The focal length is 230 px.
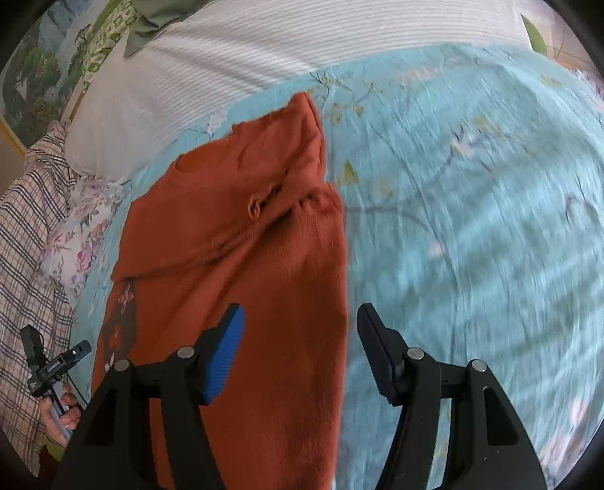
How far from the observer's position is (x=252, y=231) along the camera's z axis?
0.218 m

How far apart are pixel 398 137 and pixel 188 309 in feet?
0.908

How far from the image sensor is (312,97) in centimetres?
31.3

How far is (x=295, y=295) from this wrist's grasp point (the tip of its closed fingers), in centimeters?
3.7

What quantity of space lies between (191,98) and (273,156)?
0.326 metres

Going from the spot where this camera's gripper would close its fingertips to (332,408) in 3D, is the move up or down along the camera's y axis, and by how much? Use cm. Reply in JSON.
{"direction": "down", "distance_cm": 5.7}

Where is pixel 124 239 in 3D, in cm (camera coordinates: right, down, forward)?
(-34.6, -2.0, 36.3)

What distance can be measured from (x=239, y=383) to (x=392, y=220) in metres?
0.166

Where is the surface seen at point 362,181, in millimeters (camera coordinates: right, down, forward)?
(56, -61, 195)

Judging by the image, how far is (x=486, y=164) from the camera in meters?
0.141

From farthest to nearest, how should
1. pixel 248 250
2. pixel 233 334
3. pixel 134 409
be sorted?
pixel 248 250
pixel 233 334
pixel 134 409

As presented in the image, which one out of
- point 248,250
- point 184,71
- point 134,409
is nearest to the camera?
point 134,409

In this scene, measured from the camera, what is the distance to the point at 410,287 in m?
0.132

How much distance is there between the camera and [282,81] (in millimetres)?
375

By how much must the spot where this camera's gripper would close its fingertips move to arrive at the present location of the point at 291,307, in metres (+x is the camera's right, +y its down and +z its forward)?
(-0.007, 0.005, 0.033)

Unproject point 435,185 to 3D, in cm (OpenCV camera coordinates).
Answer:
(10.8, -5.1, 15.7)

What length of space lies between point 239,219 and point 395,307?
179 mm

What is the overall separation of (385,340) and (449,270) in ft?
0.257

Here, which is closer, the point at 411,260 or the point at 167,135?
the point at 411,260

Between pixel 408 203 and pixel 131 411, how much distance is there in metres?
0.198

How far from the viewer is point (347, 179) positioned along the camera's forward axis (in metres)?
0.205

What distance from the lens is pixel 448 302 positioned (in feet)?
0.380

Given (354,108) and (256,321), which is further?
(354,108)

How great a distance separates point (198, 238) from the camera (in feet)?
0.913

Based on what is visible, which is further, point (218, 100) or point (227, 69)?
point (218, 100)

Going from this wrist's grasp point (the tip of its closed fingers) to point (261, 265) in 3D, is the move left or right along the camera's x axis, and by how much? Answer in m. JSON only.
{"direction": "left", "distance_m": 0.033}

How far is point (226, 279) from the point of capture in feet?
0.706
